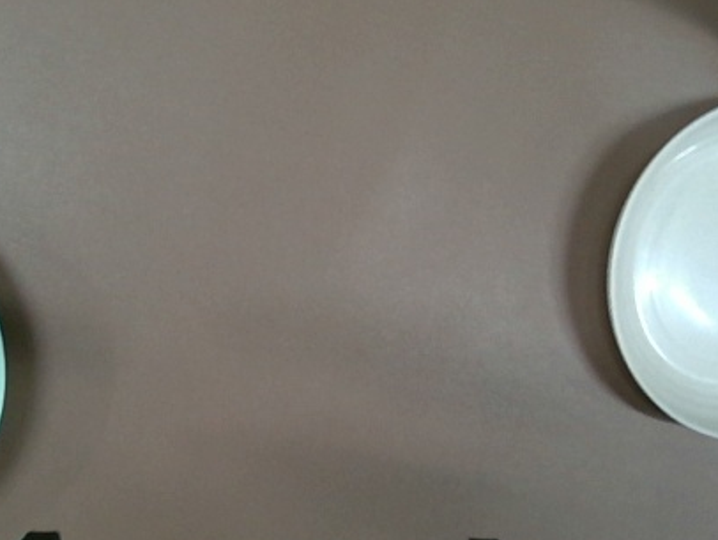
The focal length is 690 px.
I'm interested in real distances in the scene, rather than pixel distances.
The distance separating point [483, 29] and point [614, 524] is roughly 30.5 centimetres.
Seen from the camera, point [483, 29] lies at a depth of 39.3 centimetres.
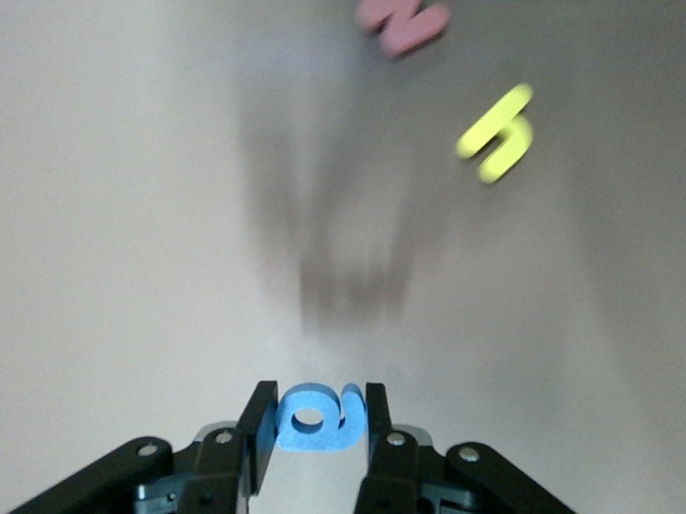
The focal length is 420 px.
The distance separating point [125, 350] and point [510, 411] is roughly 19.6 centimetres.
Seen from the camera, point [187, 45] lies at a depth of 17.8 centimetres.
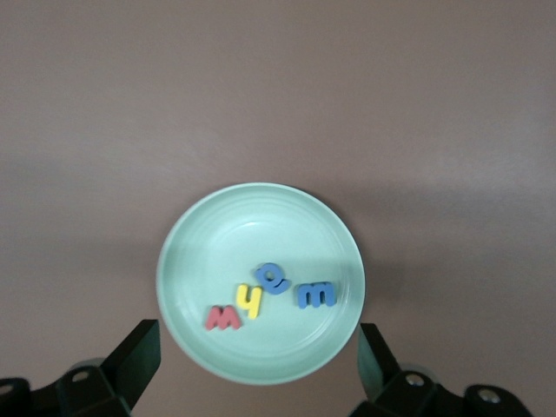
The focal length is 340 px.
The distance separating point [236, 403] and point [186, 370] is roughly 6.6 centimetres.
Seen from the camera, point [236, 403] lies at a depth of 36.4 centimetres.
